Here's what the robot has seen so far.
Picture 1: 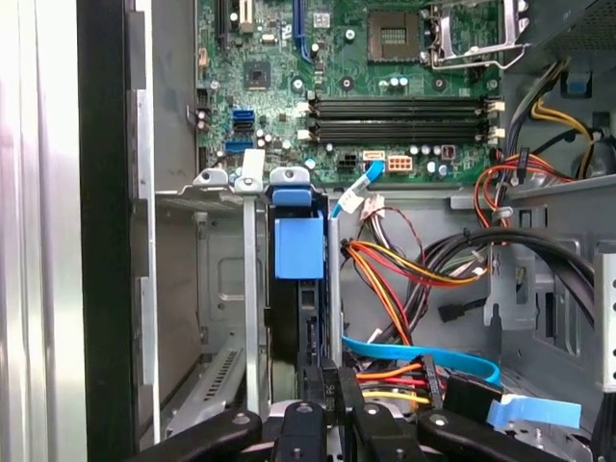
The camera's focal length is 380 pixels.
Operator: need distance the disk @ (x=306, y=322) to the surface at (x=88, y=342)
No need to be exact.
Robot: 4 in
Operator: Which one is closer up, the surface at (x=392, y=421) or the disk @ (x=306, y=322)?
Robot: The surface at (x=392, y=421)
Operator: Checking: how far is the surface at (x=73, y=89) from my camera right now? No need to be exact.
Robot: 13 in
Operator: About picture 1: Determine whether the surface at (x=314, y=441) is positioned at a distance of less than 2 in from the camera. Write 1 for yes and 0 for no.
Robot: 0
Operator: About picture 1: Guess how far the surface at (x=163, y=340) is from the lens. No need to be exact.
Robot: 9 in
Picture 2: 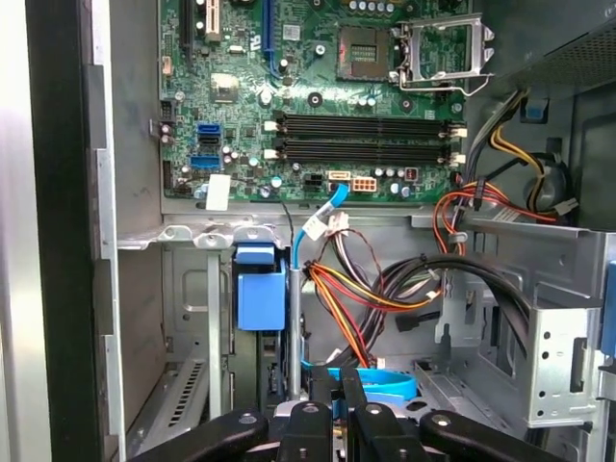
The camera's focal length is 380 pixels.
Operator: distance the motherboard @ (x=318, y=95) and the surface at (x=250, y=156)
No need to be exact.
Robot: 3 in
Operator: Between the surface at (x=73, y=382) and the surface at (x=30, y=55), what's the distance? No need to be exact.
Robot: 5 in
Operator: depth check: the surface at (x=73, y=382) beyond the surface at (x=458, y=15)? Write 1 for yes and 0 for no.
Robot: 0
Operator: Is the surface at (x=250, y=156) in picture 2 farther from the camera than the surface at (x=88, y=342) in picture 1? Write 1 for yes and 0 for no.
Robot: 1
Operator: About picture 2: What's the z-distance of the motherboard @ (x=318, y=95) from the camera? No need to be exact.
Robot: 12 in
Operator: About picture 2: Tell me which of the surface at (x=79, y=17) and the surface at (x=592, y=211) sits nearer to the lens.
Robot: The surface at (x=79, y=17)
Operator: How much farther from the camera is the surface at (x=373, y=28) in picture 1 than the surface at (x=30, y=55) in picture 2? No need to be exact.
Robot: 7 in
